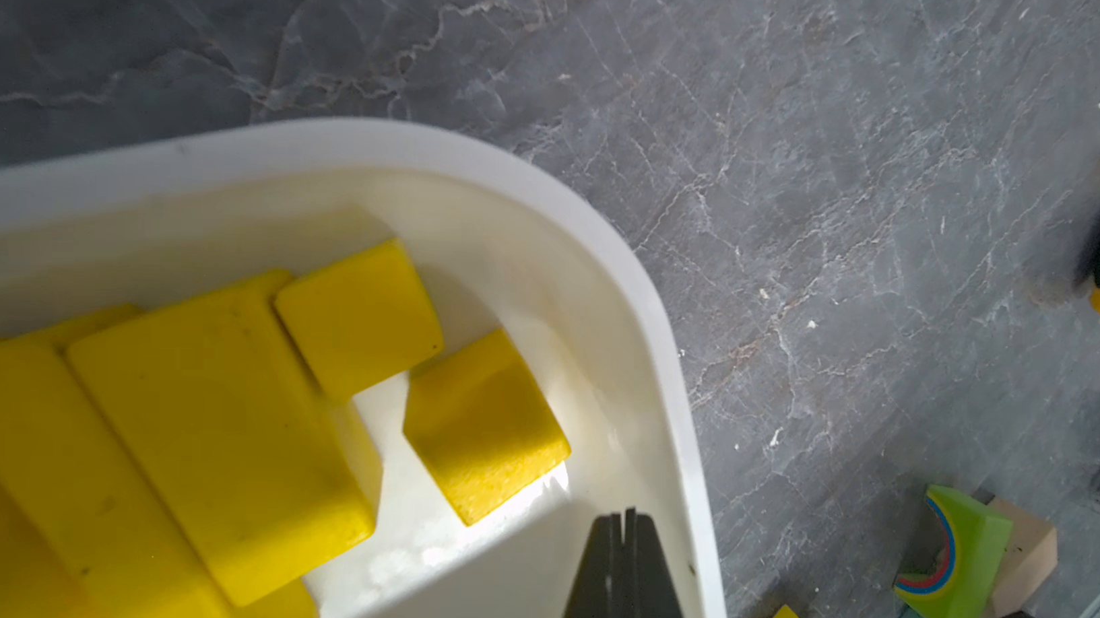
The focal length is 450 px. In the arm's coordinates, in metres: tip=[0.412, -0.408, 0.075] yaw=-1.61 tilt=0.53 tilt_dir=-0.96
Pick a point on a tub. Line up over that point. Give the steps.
Tub: at (595, 231)
Spot straight below the gripper: (546, 430)
Error right in the image ≈ -0.008 m (measured parallel to the ground, though from here the point appears right of the landing spot)
Error up in the image ≈ 0.062 m
Image right, in the arm's axes = (cos(yaw), sin(yaw)) = (cos(-1.61), sin(-1.61)) = (-0.039, -0.999)
Image up, in the arm's axes = (-sin(yaw), cos(yaw)) = (0.999, -0.039)
Move = error right × image right + error up × image up = -0.008 × (-0.039, -0.999) + 0.062 × (0.999, -0.039) = (0.062, 0.006) m
New position = tip + move = (0.412, -0.408) + (0.062, 0.006) = (0.474, -0.402) m
Length of the move = √(0.062² + 0.006²) = 0.062 m
Already lined up (within 0.02 m)? 0.062 ≥ 0.02, so no
